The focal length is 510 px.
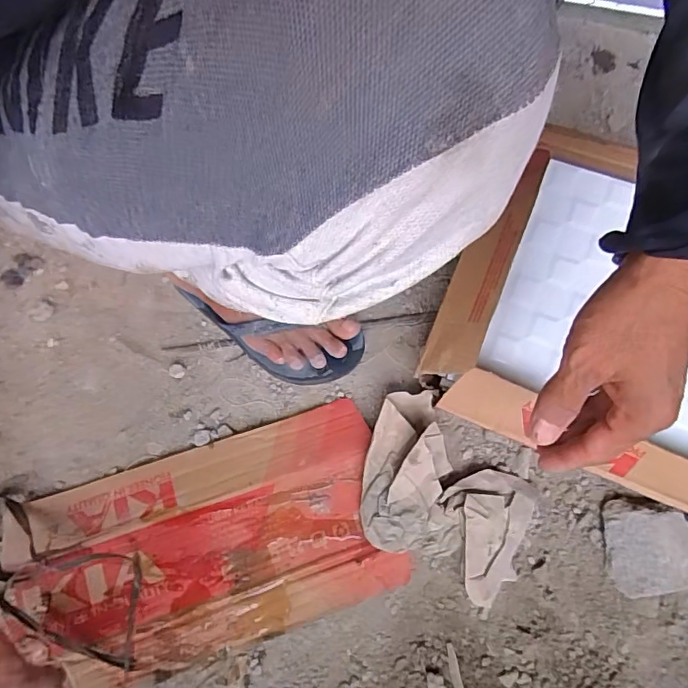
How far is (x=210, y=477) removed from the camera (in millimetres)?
542

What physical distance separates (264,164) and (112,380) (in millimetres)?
468

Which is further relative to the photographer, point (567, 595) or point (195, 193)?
point (567, 595)

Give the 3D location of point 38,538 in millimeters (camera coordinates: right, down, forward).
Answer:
(-309, 198, 514)

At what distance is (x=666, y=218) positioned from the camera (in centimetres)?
25.9

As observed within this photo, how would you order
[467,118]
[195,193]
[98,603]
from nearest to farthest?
[467,118], [195,193], [98,603]

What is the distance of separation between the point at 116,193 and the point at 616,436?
0.962ft

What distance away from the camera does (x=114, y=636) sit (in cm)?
49.7

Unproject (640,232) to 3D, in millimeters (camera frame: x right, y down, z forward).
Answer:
(157, -59, 270)

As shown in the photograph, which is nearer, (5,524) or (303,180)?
(303,180)

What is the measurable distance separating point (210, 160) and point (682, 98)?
25.0 cm

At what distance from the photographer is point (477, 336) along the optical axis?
1.546 ft

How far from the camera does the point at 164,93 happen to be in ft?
0.59

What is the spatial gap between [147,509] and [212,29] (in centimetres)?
48.8

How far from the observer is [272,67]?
155 millimetres

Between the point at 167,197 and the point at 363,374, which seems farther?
the point at 363,374

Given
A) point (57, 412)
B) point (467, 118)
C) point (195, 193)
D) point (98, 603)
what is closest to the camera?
point (467, 118)

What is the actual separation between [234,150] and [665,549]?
56.1 cm

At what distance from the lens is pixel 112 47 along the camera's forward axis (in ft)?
0.62

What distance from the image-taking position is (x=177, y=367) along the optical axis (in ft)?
1.87

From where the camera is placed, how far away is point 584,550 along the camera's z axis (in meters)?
0.55

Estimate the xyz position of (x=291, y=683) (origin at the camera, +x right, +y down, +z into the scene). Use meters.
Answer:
(-0.053, 0.338, 0.503)

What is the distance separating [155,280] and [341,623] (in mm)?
427
